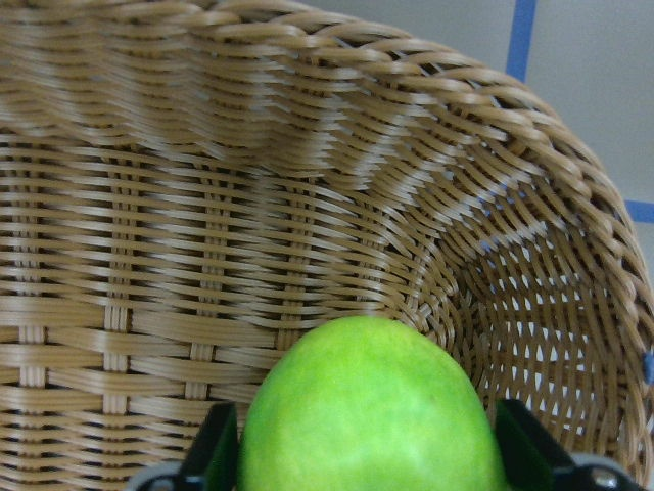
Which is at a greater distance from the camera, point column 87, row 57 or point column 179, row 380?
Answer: Point column 179, row 380.
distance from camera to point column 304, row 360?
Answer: 15.4 centimeters.
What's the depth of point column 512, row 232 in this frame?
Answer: 18.3 centimeters.
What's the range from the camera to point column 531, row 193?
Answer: 16.6 centimeters.
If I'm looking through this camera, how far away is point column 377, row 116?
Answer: 15.7 centimeters.
